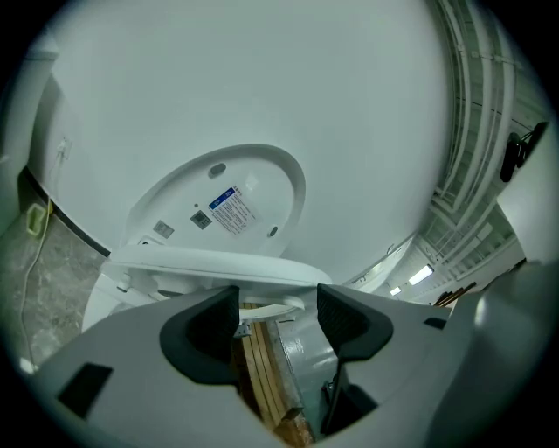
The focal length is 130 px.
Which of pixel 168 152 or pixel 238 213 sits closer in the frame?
pixel 168 152

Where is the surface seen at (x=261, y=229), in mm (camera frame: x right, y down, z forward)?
(-57, 27, 455)

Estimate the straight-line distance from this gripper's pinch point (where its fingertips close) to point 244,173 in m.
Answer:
0.315

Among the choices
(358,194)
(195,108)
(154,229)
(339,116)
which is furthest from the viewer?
(358,194)

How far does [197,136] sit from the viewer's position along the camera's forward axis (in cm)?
26.1

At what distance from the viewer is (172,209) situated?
0.972ft

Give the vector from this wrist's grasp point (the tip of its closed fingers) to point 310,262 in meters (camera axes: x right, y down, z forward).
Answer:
(0.221, 0.229, 0.788)

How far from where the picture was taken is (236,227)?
410 mm

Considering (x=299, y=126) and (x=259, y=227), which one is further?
(x=259, y=227)

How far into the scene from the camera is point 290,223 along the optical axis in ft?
1.556

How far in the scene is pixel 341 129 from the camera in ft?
1.276

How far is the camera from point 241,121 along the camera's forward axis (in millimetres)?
281

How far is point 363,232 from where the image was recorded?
89.9cm

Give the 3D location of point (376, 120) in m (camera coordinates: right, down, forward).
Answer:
(0.411, -0.423, 0.392)

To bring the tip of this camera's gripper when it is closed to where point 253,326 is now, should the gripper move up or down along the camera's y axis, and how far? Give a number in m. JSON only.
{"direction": "down", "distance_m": 0.802}

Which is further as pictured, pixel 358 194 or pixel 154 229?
pixel 358 194

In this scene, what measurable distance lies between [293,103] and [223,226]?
0.415m

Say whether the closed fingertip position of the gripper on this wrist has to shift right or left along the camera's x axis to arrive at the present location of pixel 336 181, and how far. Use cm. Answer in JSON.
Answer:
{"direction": "right", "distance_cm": 24.3}

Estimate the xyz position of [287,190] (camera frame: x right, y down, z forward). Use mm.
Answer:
(33, -106, 432)

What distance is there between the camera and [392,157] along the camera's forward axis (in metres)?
0.539

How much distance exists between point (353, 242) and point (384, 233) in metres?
0.463

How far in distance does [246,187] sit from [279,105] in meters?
0.250

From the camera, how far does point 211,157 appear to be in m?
0.281

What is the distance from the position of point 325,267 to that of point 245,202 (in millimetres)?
939

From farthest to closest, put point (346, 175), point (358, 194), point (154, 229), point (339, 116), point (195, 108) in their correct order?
point (358, 194)
point (346, 175)
point (339, 116)
point (154, 229)
point (195, 108)

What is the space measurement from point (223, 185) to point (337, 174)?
0.439 meters

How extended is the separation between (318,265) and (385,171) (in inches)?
30.93
